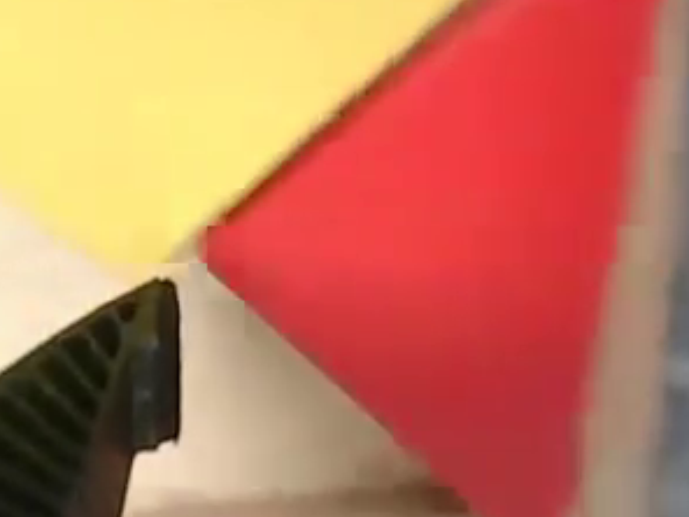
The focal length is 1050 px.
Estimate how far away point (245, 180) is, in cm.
12.9
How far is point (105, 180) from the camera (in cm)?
12.8
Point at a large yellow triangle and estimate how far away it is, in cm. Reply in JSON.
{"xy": [122, 47], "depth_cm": 12.1}
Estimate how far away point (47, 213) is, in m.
0.13
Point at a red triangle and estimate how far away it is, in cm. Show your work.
Location: (434, 250)
Endpoints: (301, 152), (622, 208)
Size in the image = √((622 − 301)² + (208 − 152)²) = 326 px
Real size ≈ 4.1 cm
Distance from the camera = focal length × real size ÷ size in the image = 1050 × 4.1 ÷ 326 = 13.2 cm
